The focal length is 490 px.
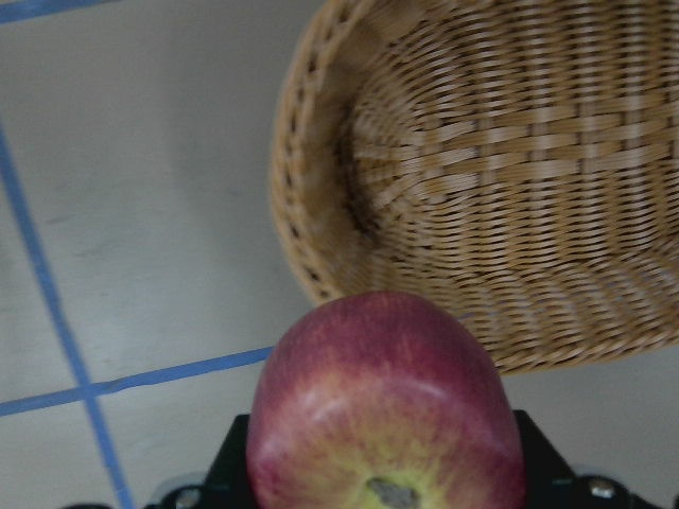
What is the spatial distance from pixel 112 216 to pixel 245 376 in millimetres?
129

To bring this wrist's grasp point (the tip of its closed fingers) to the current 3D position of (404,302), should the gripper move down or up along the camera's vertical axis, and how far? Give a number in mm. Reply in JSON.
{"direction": "up", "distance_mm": 44}

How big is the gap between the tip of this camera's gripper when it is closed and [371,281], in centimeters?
14.1

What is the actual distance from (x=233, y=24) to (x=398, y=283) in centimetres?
17.3

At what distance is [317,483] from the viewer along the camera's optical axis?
12.0 cm

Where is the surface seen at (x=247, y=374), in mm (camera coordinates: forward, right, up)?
(322, -61, -77)

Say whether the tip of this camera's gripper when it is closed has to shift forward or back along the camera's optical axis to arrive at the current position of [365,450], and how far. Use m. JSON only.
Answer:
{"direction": "back", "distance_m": 0.043}

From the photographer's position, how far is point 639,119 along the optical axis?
0.296 m

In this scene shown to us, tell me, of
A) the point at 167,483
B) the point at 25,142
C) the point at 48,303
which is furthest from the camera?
the point at 167,483

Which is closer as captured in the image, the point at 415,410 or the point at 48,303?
the point at 415,410

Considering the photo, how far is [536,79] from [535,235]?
3.71 inches

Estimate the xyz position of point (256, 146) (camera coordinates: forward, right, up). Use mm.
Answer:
(282, -48, 63)

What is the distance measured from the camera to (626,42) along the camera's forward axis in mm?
278

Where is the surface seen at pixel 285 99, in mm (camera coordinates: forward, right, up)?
(252, -28, 81)

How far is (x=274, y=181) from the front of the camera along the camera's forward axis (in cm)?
26.4

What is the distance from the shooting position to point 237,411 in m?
0.328

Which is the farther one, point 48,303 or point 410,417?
point 48,303

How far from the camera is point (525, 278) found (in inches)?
12.53

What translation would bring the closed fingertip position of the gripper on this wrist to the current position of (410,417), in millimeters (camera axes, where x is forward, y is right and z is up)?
(-44, 4, 20)

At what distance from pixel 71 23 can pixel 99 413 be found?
234 mm

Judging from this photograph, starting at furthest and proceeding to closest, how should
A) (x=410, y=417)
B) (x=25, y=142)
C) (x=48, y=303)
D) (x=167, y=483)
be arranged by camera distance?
(x=167, y=483) > (x=48, y=303) > (x=25, y=142) > (x=410, y=417)

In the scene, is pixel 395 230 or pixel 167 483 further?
pixel 167 483

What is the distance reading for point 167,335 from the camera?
309 millimetres

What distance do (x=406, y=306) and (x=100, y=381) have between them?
25.5cm

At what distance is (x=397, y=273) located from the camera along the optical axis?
30.5 centimetres

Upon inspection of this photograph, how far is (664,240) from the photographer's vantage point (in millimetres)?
310

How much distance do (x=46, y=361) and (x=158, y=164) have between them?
0.475 feet
